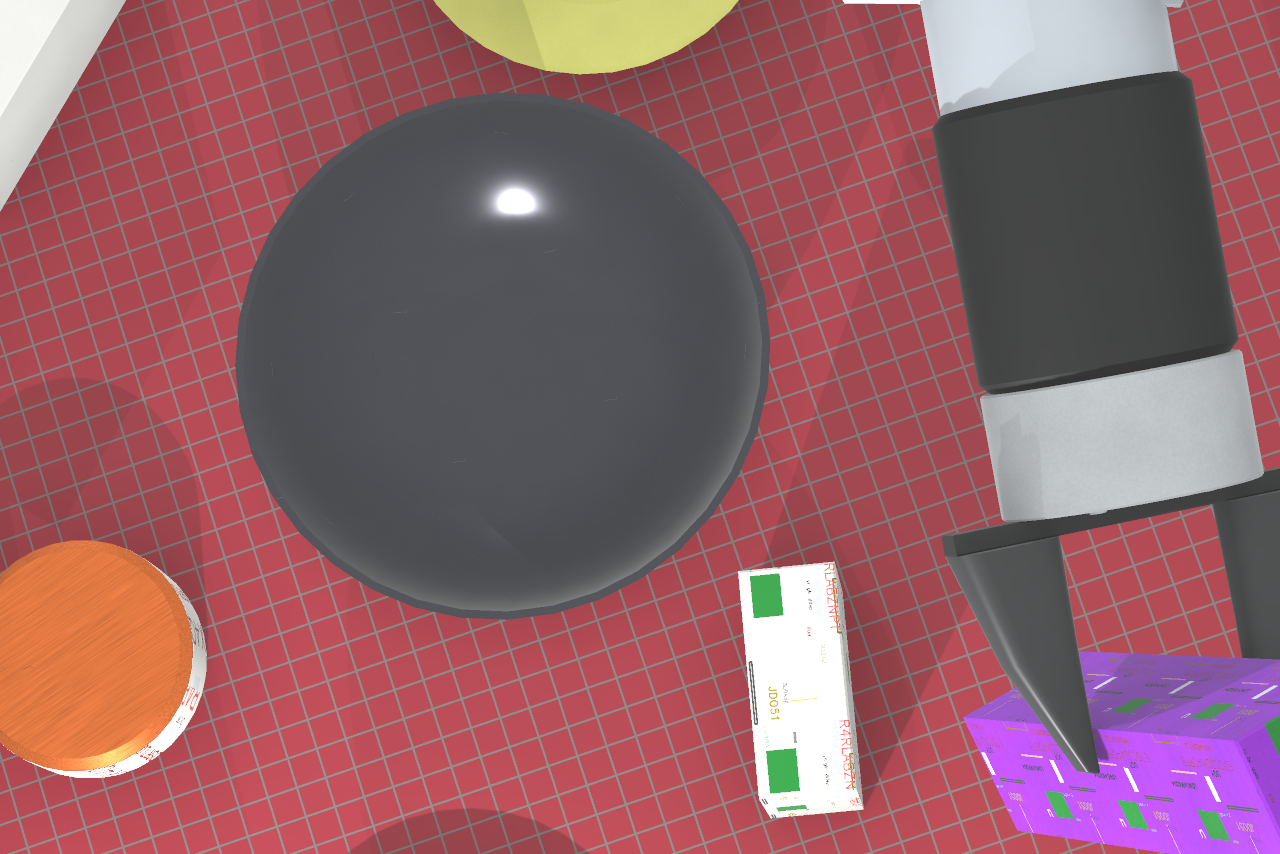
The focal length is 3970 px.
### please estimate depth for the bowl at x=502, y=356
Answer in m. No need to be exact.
1.5 m

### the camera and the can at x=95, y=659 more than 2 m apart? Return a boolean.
false

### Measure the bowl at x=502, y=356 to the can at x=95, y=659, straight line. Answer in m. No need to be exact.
0.2 m

